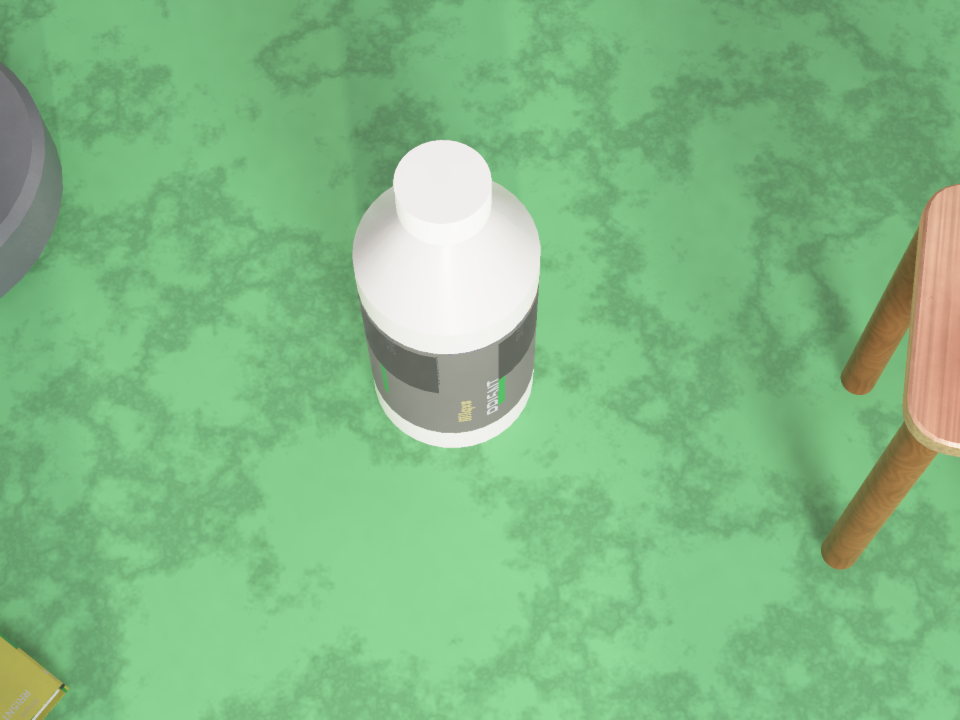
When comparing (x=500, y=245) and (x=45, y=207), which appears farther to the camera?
(x=45, y=207)

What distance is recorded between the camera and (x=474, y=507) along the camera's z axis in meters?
0.554

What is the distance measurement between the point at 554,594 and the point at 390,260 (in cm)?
14.9

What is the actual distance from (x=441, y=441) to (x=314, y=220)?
11.5cm

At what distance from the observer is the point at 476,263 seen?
1.520ft

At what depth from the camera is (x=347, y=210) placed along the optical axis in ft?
2.000

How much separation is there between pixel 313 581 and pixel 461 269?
0.484 ft

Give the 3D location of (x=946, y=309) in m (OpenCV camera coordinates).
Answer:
(0.140, -0.015, 0.440)

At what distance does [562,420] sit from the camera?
56.9 cm

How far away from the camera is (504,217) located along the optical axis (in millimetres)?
472

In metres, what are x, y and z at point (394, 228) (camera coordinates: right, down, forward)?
(-0.027, -0.042, 0.465)

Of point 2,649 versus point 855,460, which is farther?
point 855,460

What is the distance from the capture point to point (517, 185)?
2.015 feet

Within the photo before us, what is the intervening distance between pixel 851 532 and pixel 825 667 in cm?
5.5

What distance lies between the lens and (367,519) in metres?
0.553

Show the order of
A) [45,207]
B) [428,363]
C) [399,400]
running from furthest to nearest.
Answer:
1. [45,207]
2. [399,400]
3. [428,363]

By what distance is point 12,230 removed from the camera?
22.46 inches
